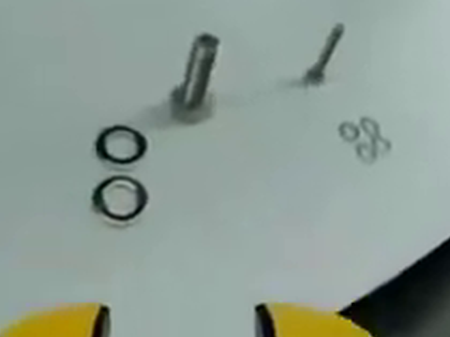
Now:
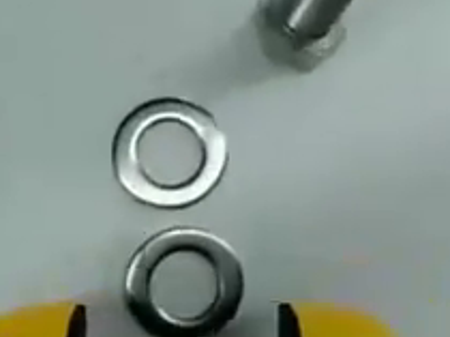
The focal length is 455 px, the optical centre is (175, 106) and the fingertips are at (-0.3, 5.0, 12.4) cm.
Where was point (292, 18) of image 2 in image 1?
[186, 97]
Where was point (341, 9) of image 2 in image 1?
[204, 89]
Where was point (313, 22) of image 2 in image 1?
[193, 98]
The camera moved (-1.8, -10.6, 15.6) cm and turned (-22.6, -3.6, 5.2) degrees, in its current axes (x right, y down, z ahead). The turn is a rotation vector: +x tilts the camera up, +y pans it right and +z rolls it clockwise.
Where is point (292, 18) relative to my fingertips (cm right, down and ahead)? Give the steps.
Same point in image 1: (186, 97)
Lens distortion: small
Without the rotation = (186, 97) rotated by (22.6, 3.6, -5.2) degrees = (208, -97)
Parallax in y = -97 - 18 = -115 px
Pixels from centre = -97 - 106 = -203 px
Depth = (focal length · move down - pixels from centre · move ahead) / parallax = (455 · (-10.6) - (-203) · 15.6) / (-115) = (-4823 - (-3166.8)) / (-115) = -1656.2 / (-115) = 14.4 cm
Right of the camera ≈ 3.8 cm
Down from the camera ≈ -2.9 cm
From the fingertips = (right, down, depth) - fingertips = (3.8, -2.9, 14.4) - (-0.3, 5.0, 12.4) = (4.1, -7.9, 2.0) cm
Between the fingers? no
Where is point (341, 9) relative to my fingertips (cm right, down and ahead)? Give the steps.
Same point in image 1: (204, 89)
Lens distortion: noticeable, but triangulation still works here
Without the rotation = (204, 89) rotated by (22.6, 3.6, -5.2) degrees = (227, -109)
Parallax in y = -109 - 9 = -118 px
Pixels from centre = -109 - 106 = -215 px
Depth = (focal length · move down - pixels from centre · move ahead) / parallax = (455 · (-10.6) - (-215) · 15.6) / (-118) = (-4823 - (-3354)) / (-118) = -1469 / (-118) = 12.4 cm
Right of the camera ≈ 4.9 cm
Down from the camera ≈ -2.8 cm
From the fingertips = (right, down, depth) - fingertips = (4.9, -2.8, 12.4) - (-0.3, 5.0, 12.4) = (5.2, -7.8, 0.0) cm
Between the fingers? no
